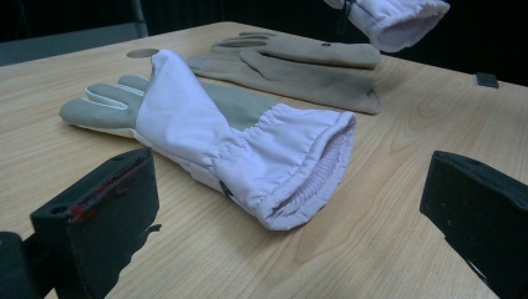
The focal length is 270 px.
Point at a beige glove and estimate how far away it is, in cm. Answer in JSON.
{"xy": [323, 85], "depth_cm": 30.5}
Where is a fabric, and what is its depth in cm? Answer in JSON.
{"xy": [395, 21], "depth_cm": 21.3}
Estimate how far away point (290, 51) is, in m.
0.383
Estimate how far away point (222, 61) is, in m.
0.342
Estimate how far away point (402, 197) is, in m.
0.176
